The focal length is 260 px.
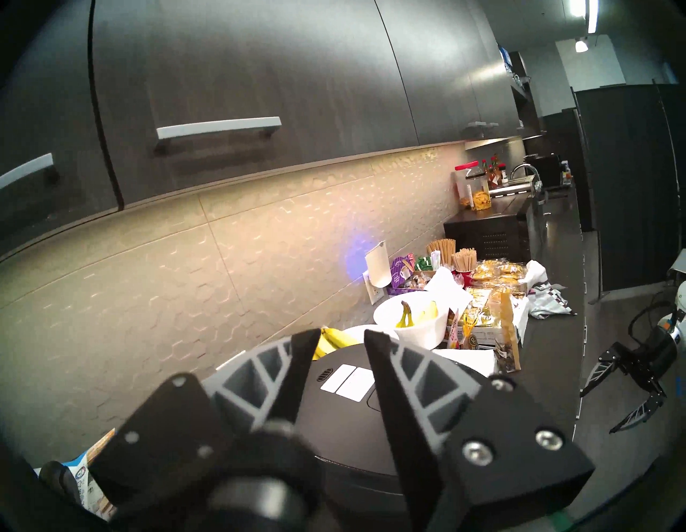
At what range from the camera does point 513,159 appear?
2.666 m

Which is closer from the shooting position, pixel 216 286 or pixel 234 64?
pixel 234 64

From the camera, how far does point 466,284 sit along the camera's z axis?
98.8cm

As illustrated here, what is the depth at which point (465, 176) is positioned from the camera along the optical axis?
4.226ft

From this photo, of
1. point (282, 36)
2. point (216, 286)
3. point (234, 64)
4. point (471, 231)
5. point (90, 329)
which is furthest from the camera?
point (471, 231)

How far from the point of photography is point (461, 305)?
2.710 ft

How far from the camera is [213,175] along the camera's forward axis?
0.212 m

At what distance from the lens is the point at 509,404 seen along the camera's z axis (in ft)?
0.219

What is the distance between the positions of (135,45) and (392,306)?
0.813 meters

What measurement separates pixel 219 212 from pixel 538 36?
4371 millimetres

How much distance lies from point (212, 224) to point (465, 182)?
4.034 ft

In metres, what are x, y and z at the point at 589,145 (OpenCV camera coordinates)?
(1.982, -0.949, 1.664)

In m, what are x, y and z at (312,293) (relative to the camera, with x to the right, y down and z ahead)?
(-0.080, 0.082, 0.718)

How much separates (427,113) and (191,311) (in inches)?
24.33

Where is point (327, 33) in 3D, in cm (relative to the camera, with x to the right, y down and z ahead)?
(-1.8, -30.9, 30.6)

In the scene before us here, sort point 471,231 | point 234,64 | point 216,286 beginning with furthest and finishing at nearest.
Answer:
point 471,231, point 216,286, point 234,64

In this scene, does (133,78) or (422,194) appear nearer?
(133,78)

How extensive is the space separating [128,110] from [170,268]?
0.383 metres

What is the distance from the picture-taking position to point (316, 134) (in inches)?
11.41

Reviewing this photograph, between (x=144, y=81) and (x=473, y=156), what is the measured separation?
75.73 inches

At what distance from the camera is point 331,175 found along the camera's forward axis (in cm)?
78.1

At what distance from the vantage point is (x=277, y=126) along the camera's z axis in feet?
0.765

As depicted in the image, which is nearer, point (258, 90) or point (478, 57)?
point (258, 90)
